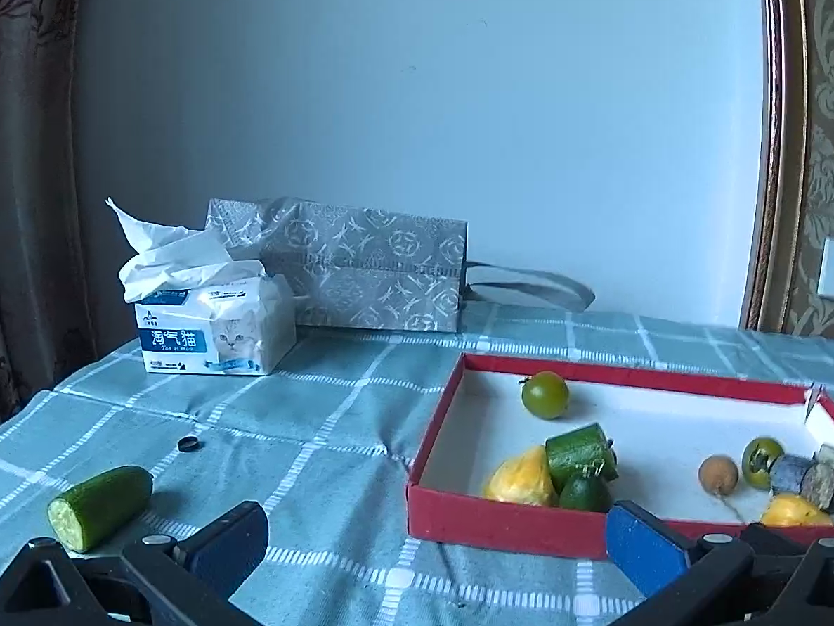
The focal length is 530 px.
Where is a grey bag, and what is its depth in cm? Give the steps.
Position in the image: (367, 268)
Edge pixels: (391, 328), (406, 215)
Apparent size = sqrt((406 - 391)**2 + (328 - 215)**2) = 114 px
Physical size ~ 11.8 cm
Distance from the camera = focal length * physical size / apparent size = 530 * 11.8 / 114 = 54.9 cm
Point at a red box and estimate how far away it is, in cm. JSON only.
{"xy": [664, 420], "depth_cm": 38.6}
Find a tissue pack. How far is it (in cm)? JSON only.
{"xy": [231, 328], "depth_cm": 42.5}
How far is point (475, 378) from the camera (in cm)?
42.3
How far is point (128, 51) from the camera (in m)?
0.75
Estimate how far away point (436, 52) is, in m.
0.70
